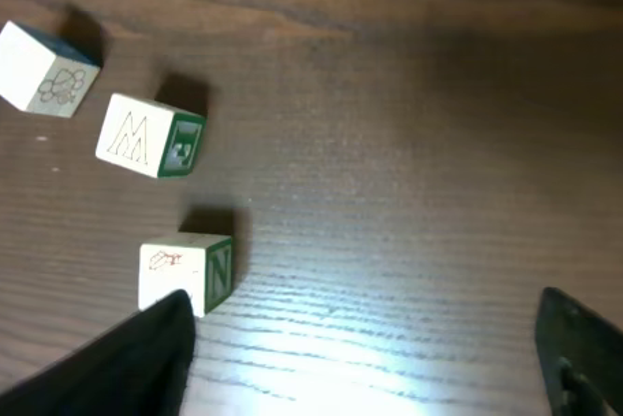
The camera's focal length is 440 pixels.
(1) Does the faint-print block at (x=41, y=67) come before or after the image centre in a left-to-right scan?
Solution: before
(2) Suppose the picture were reflected as in a mirror. Where would the gripper sit relative to the faint-print block at (x=41, y=67), right or left?
Solution: left
(3) Looking through the wrist camera, on which side of the gripper would you find the zigzag block at (x=149, y=140): right or left?
Solution: left
